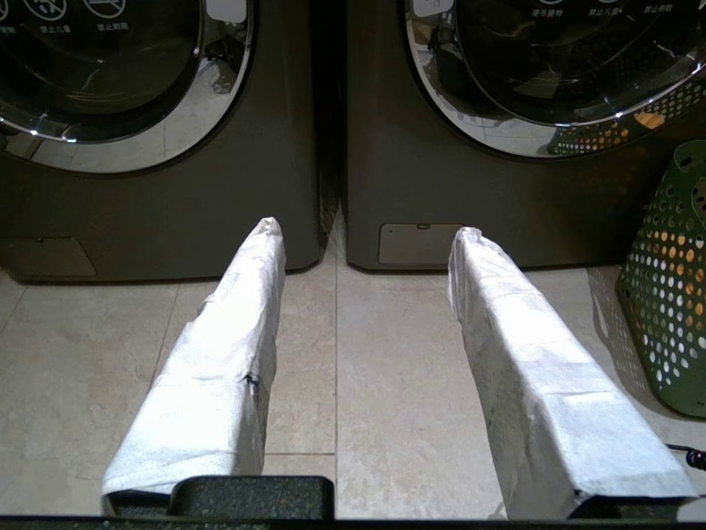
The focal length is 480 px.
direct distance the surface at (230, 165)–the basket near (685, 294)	29 in.
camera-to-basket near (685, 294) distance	29 in.
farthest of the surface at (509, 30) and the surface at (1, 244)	The surface at (1, 244).
